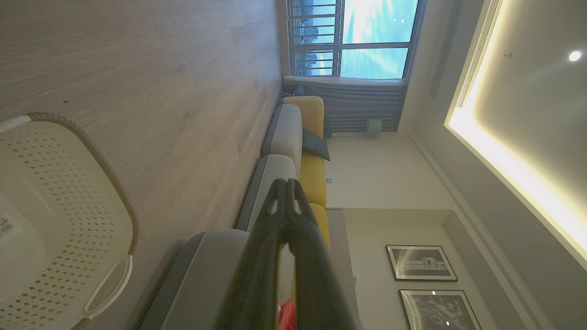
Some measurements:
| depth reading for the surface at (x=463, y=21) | 3.04 m. |
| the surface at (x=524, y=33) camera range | 2.36 m. |
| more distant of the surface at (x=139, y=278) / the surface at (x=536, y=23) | The surface at (x=536, y=23). |
